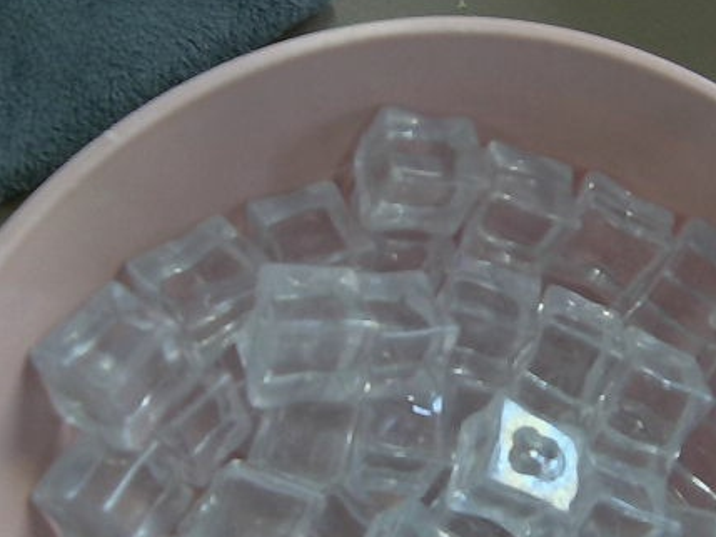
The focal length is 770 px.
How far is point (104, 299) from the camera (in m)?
0.155
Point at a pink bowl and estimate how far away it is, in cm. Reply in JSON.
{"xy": [267, 124], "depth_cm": 15.7}
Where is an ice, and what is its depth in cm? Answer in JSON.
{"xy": [114, 504], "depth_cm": 15.9}
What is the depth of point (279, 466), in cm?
17.3
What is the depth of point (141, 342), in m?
0.158
